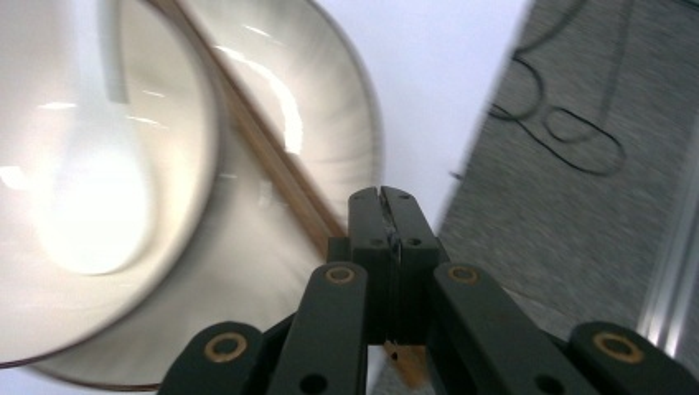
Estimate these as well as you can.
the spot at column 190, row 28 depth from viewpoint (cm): 16.2
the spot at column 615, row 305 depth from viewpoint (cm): 84.7
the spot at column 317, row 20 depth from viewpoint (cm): 15.9
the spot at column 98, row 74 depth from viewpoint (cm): 12.0
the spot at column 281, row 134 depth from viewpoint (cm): 16.8
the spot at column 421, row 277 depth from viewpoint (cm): 7.8
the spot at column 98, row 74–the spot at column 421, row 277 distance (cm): 12.4
